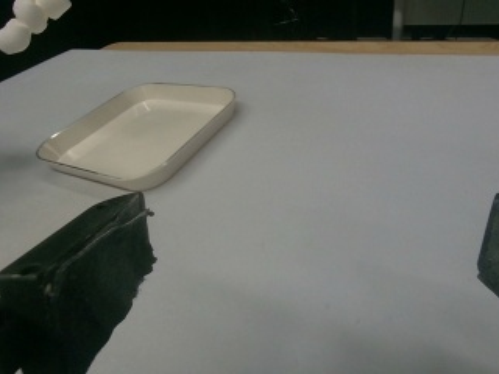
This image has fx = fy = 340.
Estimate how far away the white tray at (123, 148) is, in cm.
32.4
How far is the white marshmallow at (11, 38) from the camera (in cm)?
24.3
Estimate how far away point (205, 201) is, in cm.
24.4
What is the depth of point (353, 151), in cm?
26.2
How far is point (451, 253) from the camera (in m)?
0.18
